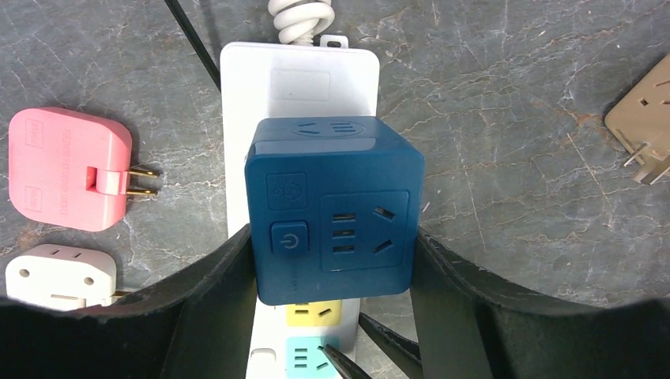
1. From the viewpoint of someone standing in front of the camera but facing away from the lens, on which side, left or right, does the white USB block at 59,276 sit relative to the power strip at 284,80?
Left
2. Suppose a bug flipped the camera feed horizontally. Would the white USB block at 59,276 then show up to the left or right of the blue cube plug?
Right
